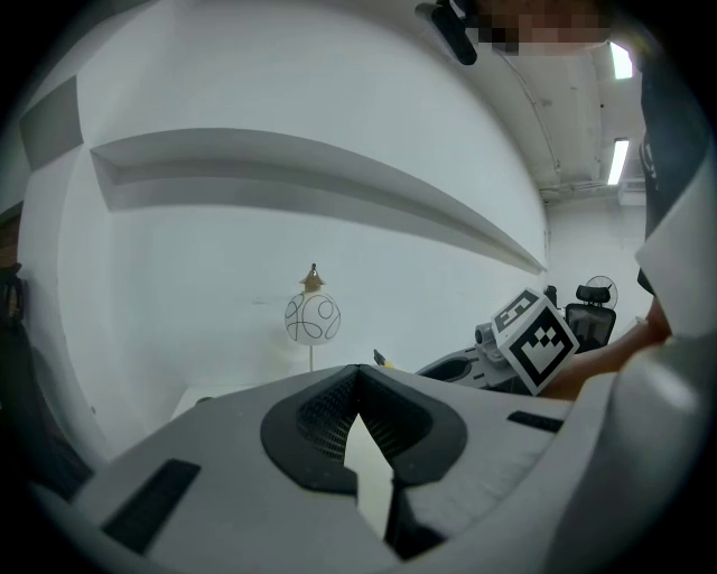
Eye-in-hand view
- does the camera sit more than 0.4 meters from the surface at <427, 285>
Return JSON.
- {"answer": true}
